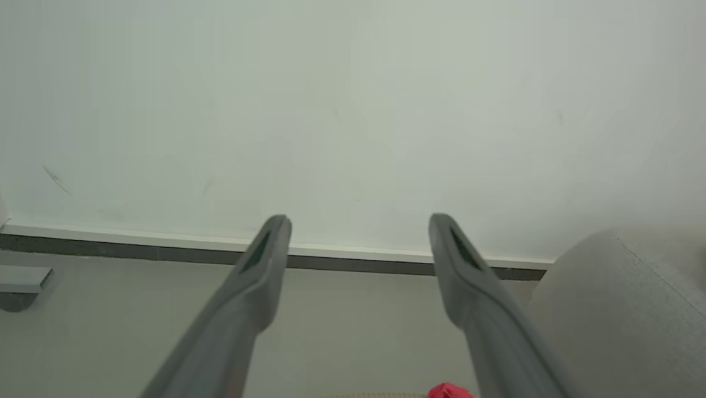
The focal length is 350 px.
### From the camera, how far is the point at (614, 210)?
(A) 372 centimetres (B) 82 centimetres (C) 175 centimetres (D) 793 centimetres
B

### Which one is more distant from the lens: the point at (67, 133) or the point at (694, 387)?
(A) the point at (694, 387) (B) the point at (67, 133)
B

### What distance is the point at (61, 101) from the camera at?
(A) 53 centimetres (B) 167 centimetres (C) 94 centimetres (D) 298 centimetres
A

